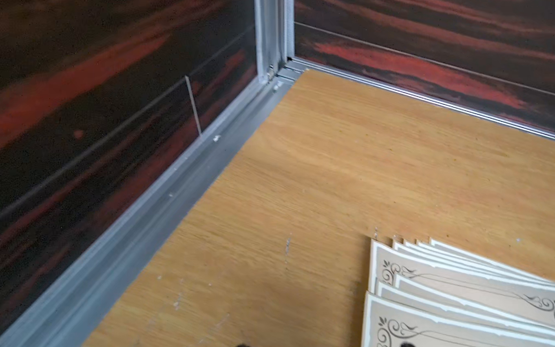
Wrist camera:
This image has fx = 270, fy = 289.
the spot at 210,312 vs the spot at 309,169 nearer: The spot at 210,312.
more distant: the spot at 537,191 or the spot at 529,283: The spot at 537,191.
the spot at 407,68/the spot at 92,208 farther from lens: The spot at 407,68.
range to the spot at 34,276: 9.4 in.
